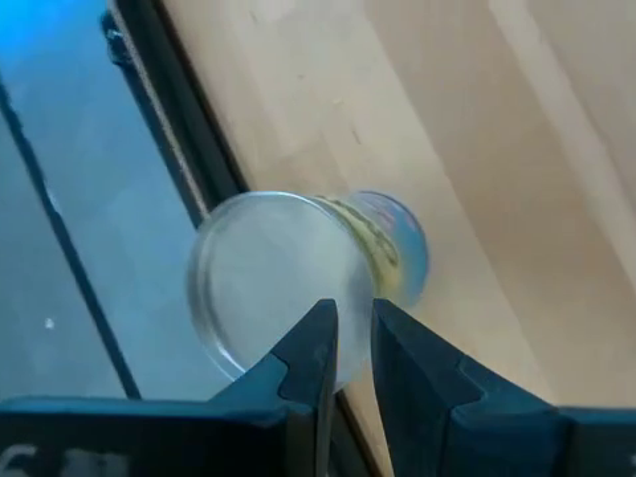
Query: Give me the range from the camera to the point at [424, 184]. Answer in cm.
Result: Roughly 21 centimeters from the viewpoint.
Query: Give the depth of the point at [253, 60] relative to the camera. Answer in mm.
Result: I'd estimate 233 millimeters.
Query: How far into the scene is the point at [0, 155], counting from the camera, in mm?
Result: Its depth is about 1624 millimeters.
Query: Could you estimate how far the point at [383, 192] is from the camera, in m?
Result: Around 0.21 meters.
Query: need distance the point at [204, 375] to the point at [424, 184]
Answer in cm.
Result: Just about 128 centimeters.
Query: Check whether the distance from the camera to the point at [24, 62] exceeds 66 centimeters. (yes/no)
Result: Yes.
